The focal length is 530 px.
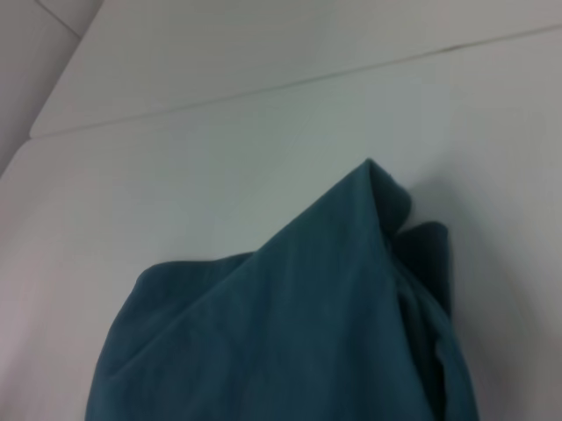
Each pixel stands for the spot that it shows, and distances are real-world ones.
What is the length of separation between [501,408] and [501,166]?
14.0cm

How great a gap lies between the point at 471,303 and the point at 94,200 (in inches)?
18.13

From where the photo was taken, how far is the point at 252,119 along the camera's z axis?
49.9 centimetres

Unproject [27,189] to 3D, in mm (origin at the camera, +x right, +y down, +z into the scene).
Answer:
(-360, -34, 748)

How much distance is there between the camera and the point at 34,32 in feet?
2.986

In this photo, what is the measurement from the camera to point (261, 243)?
40.5cm

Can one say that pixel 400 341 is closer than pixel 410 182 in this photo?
Yes

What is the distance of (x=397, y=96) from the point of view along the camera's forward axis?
1.311 ft

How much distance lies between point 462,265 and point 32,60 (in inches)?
33.79

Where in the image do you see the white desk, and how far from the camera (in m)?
(219,157), 0.498 m

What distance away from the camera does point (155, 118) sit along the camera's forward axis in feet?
2.032

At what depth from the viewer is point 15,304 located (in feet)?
1.956

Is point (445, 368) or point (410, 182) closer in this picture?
point (445, 368)

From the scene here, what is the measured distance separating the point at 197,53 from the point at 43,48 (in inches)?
16.91

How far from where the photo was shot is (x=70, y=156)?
0.714 meters

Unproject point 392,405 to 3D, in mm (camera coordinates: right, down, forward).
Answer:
(54, 98, 272)

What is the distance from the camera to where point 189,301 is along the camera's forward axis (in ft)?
1.340
